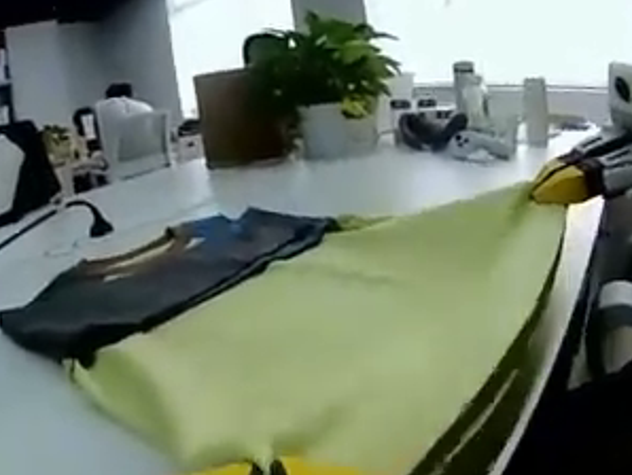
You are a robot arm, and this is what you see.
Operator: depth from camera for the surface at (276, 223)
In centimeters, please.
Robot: I'd estimate 49.8 centimeters.
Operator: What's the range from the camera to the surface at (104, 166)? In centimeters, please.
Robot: Roughly 274.5 centimeters from the viewpoint.
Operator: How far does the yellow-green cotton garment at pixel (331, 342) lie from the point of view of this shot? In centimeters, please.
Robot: 25.9 centimeters or so.
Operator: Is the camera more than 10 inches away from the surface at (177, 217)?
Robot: yes
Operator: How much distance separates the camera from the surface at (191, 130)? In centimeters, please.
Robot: The depth is 354.3 centimeters.
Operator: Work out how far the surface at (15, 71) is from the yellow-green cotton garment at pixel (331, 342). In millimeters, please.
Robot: Estimated: 5477 millimeters.
